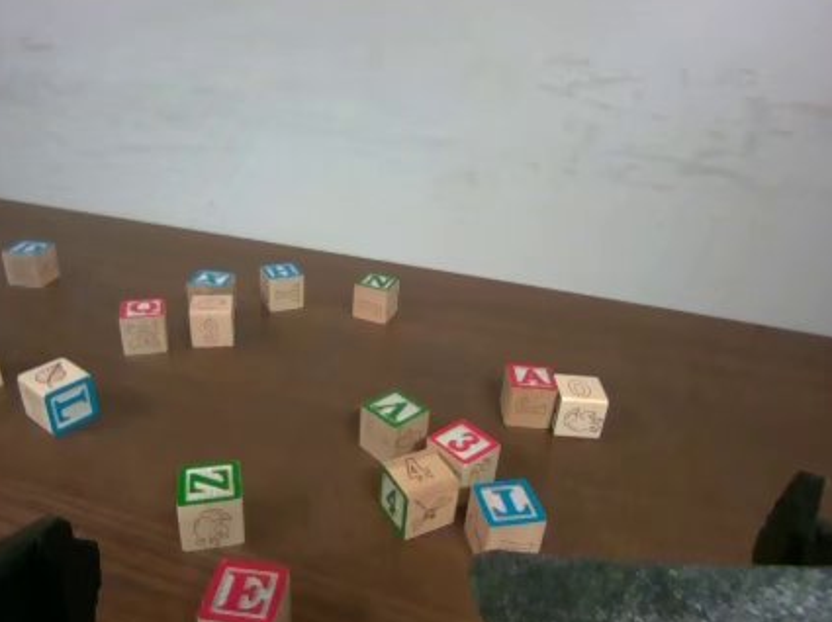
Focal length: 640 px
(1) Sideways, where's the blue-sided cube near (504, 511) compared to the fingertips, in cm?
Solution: 5.2 cm right.
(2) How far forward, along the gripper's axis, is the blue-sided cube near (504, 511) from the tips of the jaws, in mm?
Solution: 173 mm.
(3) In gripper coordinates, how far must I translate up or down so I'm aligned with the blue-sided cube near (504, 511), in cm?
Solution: 14.1 cm down.
